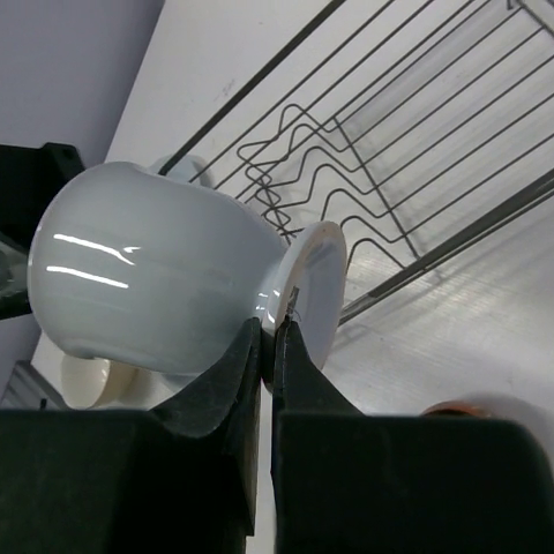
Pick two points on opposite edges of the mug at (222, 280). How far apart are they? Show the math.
Physical span ≈ 12.2 cm
Edges: (32, 247), (342, 302)
Span in the image = √((342 - 32)² + (302 - 247)²) = 315 px
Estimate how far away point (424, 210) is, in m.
0.431
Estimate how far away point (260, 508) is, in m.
0.062
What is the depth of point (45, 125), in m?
0.741
